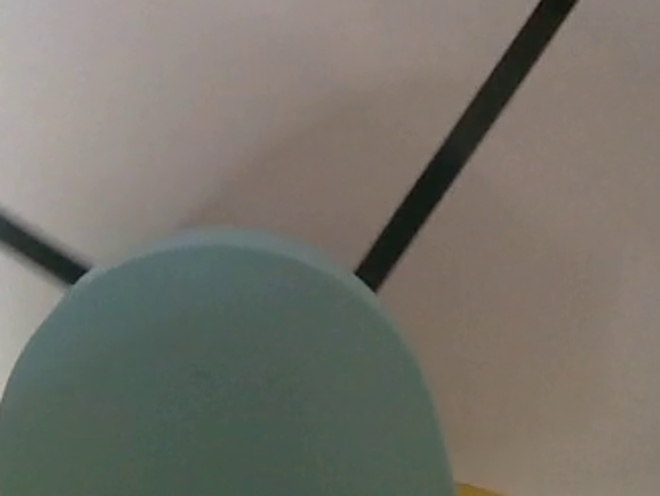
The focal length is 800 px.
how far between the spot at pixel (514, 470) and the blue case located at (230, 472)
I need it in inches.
roughly 2.1 in
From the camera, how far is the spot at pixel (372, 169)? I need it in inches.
roughly 3.9 in
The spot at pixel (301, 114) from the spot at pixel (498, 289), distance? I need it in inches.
roughly 1.3 in
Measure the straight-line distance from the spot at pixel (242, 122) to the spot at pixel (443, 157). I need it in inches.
roughly 1.0 in
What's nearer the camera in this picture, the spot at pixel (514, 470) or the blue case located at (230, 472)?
the blue case located at (230, 472)
